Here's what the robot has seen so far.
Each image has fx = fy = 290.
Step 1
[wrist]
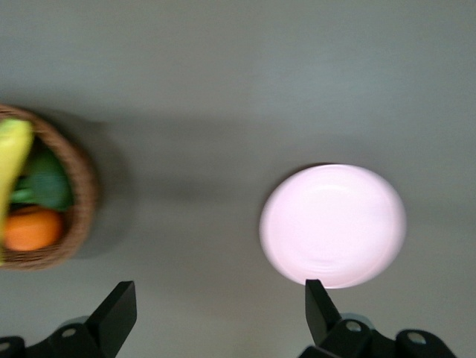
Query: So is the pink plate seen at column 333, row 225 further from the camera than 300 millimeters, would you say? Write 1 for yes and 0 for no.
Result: 1
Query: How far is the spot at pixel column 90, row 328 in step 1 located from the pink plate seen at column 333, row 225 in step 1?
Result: Around 379 millimeters.
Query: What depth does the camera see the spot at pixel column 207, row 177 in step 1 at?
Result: Around 438 millimeters.
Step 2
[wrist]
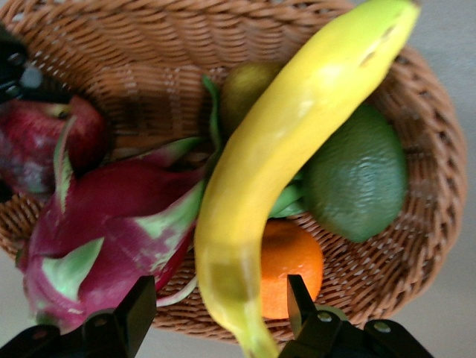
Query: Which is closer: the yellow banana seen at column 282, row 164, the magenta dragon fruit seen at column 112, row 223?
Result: The yellow banana.
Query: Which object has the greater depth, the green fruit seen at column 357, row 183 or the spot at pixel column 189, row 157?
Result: The spot at pixel column 189, row 157.
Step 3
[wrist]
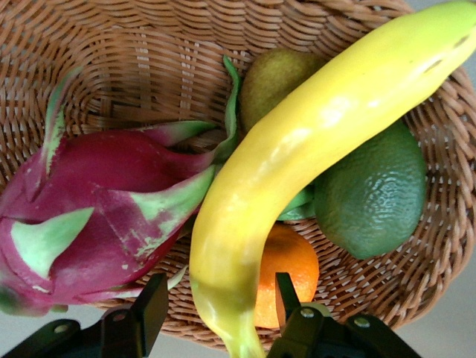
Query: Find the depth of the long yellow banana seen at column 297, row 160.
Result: Around 132 millimeters.
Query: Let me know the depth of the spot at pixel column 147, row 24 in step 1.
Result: Around 390 millimeters.
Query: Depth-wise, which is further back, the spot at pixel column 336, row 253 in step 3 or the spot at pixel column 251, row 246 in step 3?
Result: The spot at pixel column 336, row 253 in step 3.
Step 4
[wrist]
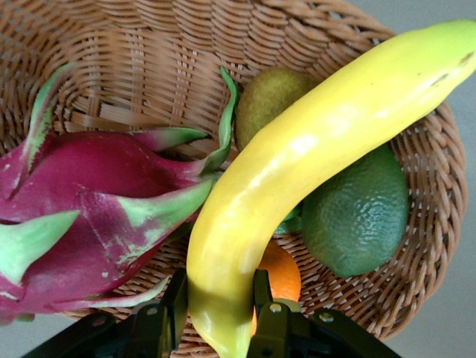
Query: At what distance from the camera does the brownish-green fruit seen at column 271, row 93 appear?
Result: Around 163 millimeters.
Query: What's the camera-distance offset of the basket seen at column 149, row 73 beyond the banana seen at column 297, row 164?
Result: Around 88 millimeters.
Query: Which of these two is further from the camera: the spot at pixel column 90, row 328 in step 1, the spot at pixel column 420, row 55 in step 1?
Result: The spot at pixel column 420, row 55 in step 1.
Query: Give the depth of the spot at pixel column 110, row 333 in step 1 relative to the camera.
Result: Around 120 millimeters.
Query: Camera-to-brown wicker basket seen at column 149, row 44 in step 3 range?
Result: Around 212 millimeters.
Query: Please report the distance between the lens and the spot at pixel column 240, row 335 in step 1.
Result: Around 506 millimeters.
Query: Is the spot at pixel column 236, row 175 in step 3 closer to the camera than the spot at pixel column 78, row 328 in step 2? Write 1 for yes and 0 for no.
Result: 0
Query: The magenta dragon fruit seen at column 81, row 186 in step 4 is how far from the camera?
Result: Around 144 millimeters.
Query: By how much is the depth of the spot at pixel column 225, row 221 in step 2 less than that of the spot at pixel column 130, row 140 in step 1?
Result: 275 millimeters.
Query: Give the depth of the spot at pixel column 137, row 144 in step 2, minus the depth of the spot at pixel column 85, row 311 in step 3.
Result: -45 millimeters.
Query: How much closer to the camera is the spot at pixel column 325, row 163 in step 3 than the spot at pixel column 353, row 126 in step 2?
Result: 24 millimeters.
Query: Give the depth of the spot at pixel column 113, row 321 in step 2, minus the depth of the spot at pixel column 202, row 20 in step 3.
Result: -76 millimeters.
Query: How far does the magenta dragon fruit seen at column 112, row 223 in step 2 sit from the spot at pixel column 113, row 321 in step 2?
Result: Around 73 millimeters.
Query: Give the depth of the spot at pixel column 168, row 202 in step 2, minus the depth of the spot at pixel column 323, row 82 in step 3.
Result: 61 millimeters.
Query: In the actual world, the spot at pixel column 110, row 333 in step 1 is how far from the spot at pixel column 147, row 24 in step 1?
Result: Around 394 millimeters.
